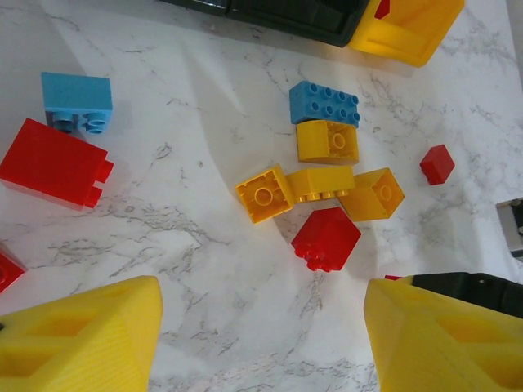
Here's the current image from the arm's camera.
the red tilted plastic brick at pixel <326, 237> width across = 4.2 centimetres
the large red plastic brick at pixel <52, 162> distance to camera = 15.4 centimetres
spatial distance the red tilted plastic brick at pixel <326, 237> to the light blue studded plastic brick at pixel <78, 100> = 18.0 centimetres
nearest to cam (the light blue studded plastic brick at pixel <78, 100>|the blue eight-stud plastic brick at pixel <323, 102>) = the light blue studded plastic brick
